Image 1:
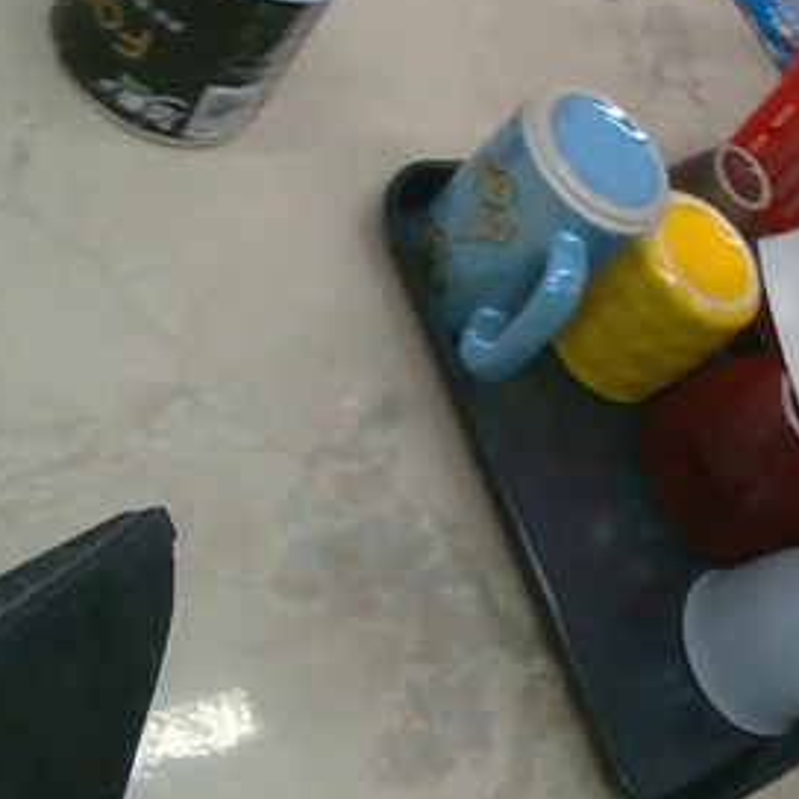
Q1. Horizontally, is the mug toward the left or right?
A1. Right

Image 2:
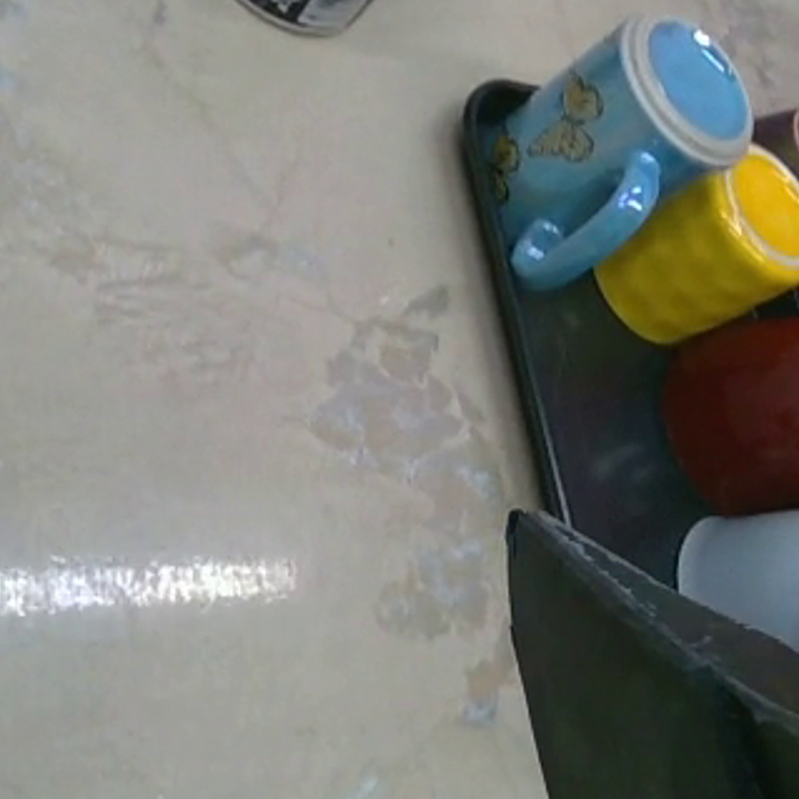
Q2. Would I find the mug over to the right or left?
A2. Right

